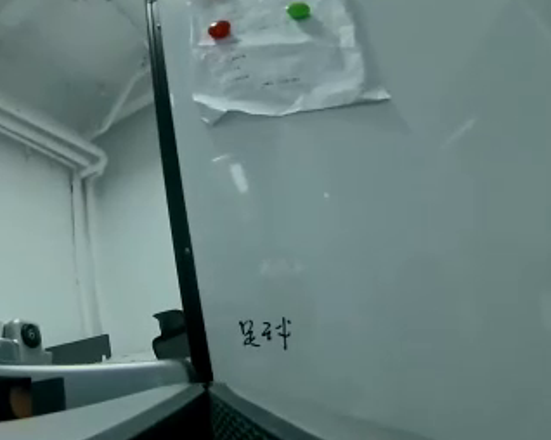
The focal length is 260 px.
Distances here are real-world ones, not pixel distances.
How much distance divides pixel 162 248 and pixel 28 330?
2329 mm

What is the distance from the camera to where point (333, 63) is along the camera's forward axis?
0.284 meters

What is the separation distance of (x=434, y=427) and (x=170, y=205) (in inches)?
13.90

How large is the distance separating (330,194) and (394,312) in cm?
12.3

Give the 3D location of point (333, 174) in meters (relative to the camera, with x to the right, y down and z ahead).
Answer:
(0.056, -0.044, 0.259)

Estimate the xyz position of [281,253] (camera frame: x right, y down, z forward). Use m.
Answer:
(0.006, 0.031, 0.247)

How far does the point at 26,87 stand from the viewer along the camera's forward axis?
172.8 cm

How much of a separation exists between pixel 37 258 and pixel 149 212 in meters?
1.139

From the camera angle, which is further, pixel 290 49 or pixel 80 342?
pixel 80 342

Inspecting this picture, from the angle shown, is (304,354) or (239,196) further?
(239,196)

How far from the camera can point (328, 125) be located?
27.0 cm

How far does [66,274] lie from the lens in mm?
1899

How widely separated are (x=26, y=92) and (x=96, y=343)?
2.585m

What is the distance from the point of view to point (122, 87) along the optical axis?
2429 mm

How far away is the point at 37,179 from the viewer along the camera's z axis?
5.949 feet

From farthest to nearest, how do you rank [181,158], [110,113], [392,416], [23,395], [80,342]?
[110,113] → [80,342] → [181,158] → [392,416] → [23,395]

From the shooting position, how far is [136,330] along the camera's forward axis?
6.875 ft

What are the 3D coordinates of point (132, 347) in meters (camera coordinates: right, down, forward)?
(-1.338, 1.217, 2.057)

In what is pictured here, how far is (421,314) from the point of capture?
0.227 meters

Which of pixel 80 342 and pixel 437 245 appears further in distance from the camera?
pixel 80 342

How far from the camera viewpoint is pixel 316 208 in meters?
0.253

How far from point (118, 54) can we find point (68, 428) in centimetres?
300.2

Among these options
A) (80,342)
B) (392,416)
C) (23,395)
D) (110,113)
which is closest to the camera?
(23,395)
